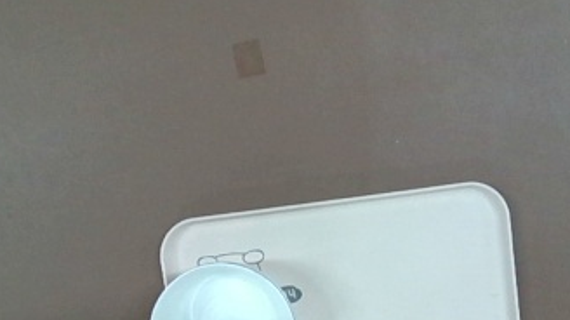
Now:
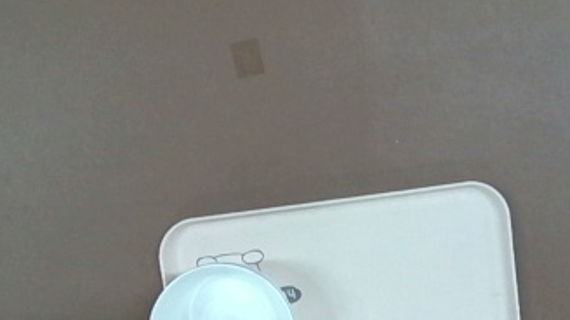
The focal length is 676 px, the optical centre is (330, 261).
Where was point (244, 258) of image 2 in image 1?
[245, 257]
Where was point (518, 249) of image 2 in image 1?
[518, 249]
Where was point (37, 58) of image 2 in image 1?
[39, 58]
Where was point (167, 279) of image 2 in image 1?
[168, 278]
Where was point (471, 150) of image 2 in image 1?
[471, 151]
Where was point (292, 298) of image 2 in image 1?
[293, 297]
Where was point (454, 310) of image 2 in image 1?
[454, 310]
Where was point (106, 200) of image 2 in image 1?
[108, 200]
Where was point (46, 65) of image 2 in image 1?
[48, 65]
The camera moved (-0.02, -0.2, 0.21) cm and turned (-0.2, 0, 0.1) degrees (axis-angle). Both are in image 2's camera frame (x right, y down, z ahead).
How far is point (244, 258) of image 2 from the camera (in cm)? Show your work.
Same point in image 1: (245, 257)
Lens distortion: small
Without the rotation = (245, 257) rotated by (0.2, 0, -0.1) degrees = (245, 255)
Shift in y = 255 − 258 = -3 px, too small to triangulate
Depth ≈ 59.1 cm
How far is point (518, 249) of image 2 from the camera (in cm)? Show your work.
Same point in image 1: (518, 249)
Lens distortion: small
Without the rotation = (518, 249) rotated by (0.2, 0, -0.1) degrees = (518, 246)
Shift in y = 246 − 249 = -3 px, too small to triangulate
Depth ≈ 59.1 cm
